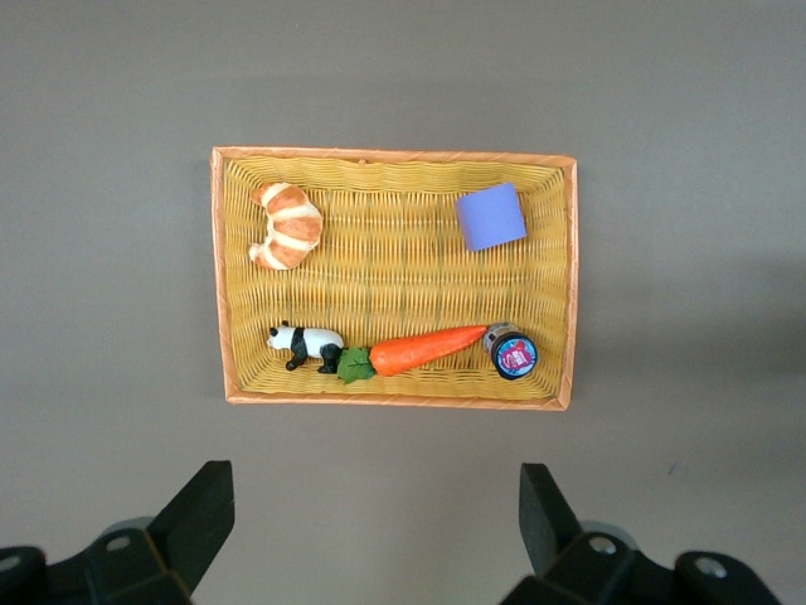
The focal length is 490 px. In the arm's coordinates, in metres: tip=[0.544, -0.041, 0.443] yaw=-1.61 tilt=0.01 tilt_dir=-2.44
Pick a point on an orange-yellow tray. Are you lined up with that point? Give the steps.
Orange-yellow tray: at (392, 158)
Spot straight below the gripper: (397, 325)
Gap right in the picture ≈ -0.001 m
Gap up in the picture ≈ 0.189 m
Picture right, in the arm's axes = (cos(yaw), sin(yaw)) = (cos(-1.61), sin(-1.61)) = (-0.039, -0.999)
Picture up, in the arm's axes = (-sin(yaw), cos(yaw)) = (0.999, -0.039)
Move = gap right × picture right + gap up × picture up = -0.001 × (-0.039, -0.999) + 0.189 × (0.999, -0.039) = (0.189, -0.006) m
New position = tip + move = (0.544, -0.041) + (0.189, -0.006) = (0.733, -0.047) m
Distance to move = √(0.189² + (-0.006)²) = 0.189 m
Lined up (within 0.02 m)? 0.189 ≥ 0.02, so no
